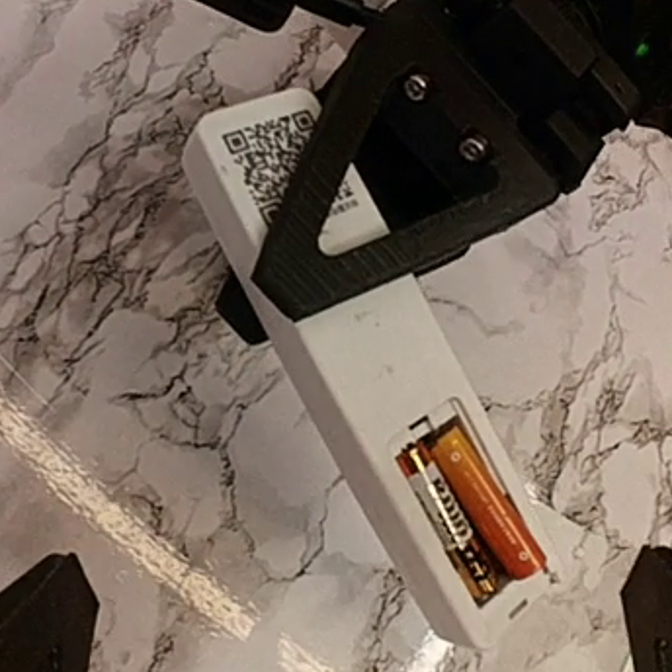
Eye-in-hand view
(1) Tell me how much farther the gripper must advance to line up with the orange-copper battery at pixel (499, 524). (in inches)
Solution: 1.8 inches
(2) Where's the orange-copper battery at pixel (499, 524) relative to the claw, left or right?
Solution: right
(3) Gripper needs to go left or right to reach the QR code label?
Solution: left
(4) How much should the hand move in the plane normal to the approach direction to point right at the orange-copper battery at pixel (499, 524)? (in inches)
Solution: right by 1.4 inches / down by 1.3 inches
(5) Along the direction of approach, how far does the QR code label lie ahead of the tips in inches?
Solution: 3.5 inches
